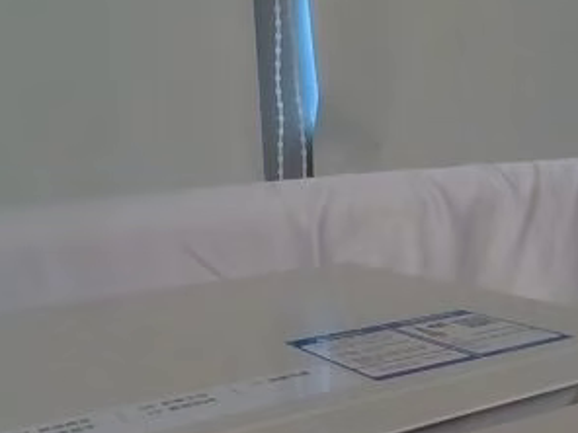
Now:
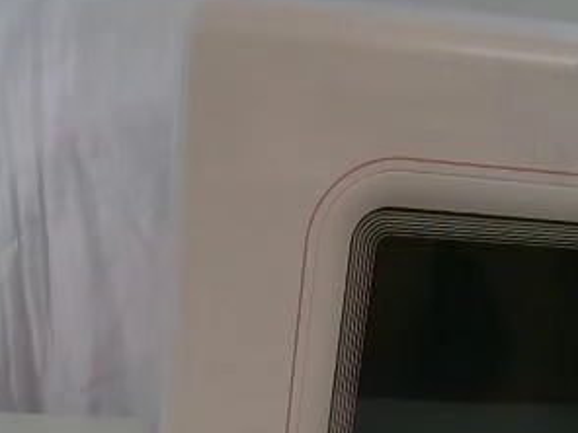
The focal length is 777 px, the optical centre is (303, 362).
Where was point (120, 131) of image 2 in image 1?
out of view
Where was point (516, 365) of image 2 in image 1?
out of view
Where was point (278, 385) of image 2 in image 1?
out of view
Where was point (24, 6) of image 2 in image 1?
out of view
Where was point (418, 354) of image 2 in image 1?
out of view
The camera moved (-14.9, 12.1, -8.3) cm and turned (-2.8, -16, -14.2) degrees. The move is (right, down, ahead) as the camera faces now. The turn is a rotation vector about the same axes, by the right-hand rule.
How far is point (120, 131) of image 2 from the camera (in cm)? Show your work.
Same point in image 1: out of view, so can't triangulate
Depth ≈ 56.5 cm
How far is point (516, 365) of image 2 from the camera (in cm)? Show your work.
Same point in image 1: out of view, so can't triangulate
Depth ≈ 27.3 cm
